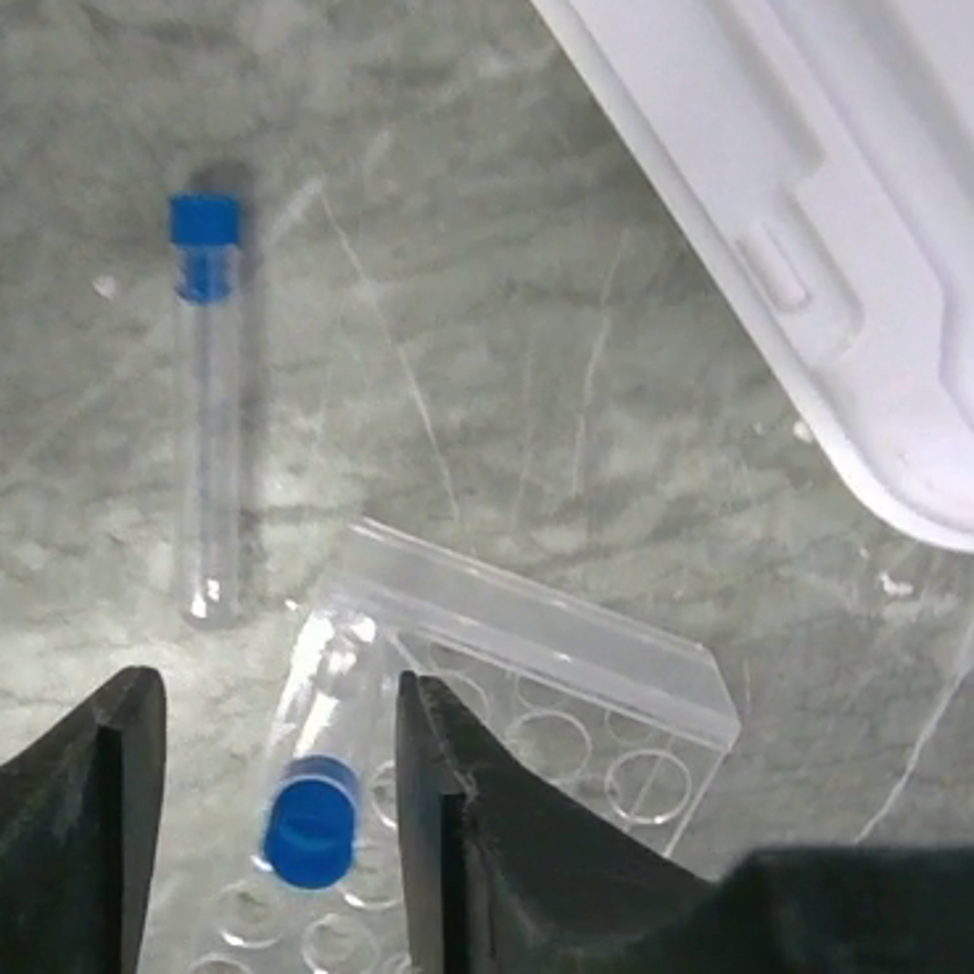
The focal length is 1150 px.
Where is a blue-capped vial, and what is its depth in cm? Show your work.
Pixel: (315, 798)
Endpoints: (304, 888), (318, 757)
Size in pixels = √((318 − 304)² + (888 − 757)²) = 132 px
Physical size ≈ 1.8 cm
Depth = focal length × physical size / size in pixels = 1150 × 1.8 / 132 = 15.7 cm
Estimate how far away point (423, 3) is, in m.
0.20
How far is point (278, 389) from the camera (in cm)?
22.3
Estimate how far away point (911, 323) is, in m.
0.19
